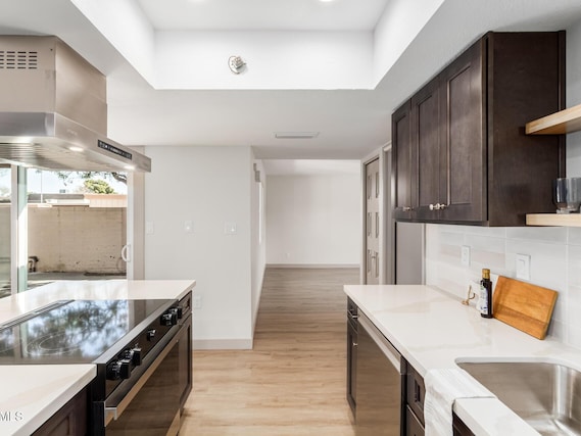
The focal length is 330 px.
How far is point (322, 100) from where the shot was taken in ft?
6.78

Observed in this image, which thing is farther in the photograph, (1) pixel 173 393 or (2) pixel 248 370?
(2) pixel 248 370

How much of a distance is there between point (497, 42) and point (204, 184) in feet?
9.14

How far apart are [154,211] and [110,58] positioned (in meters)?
2.18

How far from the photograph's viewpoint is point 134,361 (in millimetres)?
1267

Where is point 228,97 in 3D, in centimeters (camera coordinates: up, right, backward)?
(73, -38, -197)

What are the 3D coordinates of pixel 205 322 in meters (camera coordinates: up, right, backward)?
(-1.11, -0.91, -3.47)

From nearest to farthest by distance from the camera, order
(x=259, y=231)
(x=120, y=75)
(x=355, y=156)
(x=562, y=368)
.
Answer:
(x=562, y=368) → (x=120, y=75) → (x=355, y=156) → (x=259, y=231)

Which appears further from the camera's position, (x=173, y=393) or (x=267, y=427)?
(x=267, y=427)

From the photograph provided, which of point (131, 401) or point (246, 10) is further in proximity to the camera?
point (246, 10)

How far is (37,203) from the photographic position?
339cm

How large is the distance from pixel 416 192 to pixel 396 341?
0.94 metres

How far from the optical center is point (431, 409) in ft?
3.36

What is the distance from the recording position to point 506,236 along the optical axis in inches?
64.9

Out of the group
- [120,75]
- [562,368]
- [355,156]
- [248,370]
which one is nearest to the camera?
[562,368]

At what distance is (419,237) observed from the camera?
2.93 metres

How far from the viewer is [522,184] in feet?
4.24

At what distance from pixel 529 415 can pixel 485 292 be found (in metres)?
0.60

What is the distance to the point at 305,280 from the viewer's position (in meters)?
6.96

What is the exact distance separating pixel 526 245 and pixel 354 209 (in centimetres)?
711

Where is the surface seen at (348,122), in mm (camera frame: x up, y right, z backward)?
(754, 453, -2596)

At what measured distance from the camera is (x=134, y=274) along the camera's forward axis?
343 centimetres

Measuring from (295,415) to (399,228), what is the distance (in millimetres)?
2038
